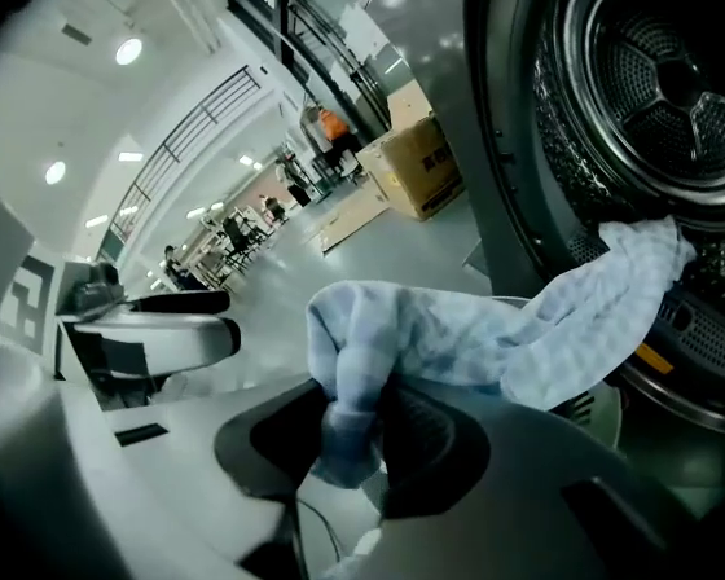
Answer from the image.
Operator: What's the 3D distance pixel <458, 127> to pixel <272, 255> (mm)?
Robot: The actual distance between pixel <458, 127> and pixel <272, 255> is close to 3102 millimetres.
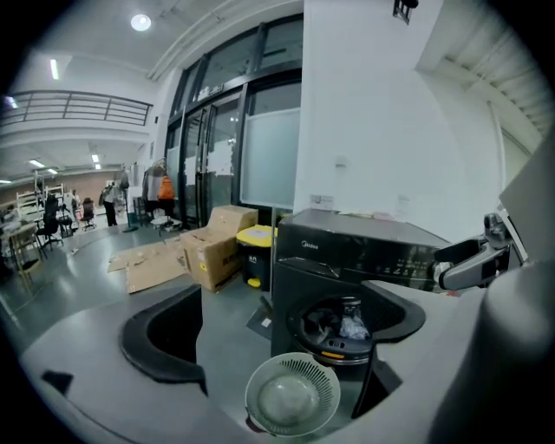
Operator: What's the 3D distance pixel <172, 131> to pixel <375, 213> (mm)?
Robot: The actual distance between pixel <172, 131> and pixel <375, 213> is close to 4403 millimetres.
